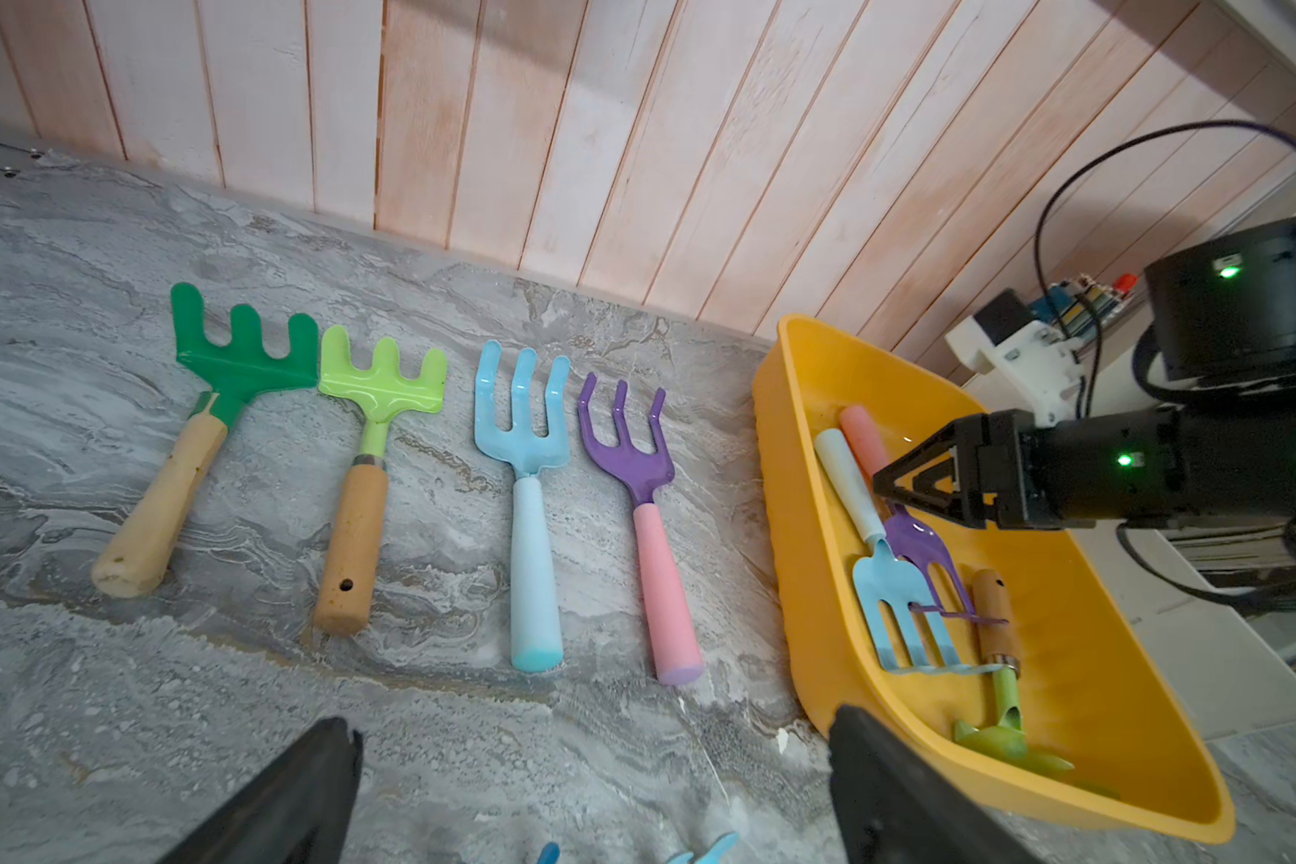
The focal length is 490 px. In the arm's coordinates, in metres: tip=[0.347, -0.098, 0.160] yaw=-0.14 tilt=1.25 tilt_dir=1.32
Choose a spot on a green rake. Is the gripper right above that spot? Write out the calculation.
Green rake: pixel (997, 620)
Spot straight below the gripper: (467, 845)
Gap right in the image ~ 0.353 m
Gap up in the image ~ 0.134 m
Image right, in the arm's axes = (cos(yaw), sin(yaw)) = (cos(-0.14), sin(-0.14)) = (0.990, -0.140)
Image up, in the arm's axes = (-sin(yaw), cos(yaw)) = (0.140, 0.990)
Move = gap right * image right + gap up * image up = 0.353 * (0.990, -0.140) + 0.134 * (0.140, 0.990) = (0.368, 0.083) m
Target = tip + move = (0.347, -0.098) + (0.368, 0.083) = (0.715, -0.015) m
Length of the move = sqrt(0.368**2 + 0.083**2) = 0.377 m
Lined up (within 0.02 m)? 0.377 >= 0.02, so no
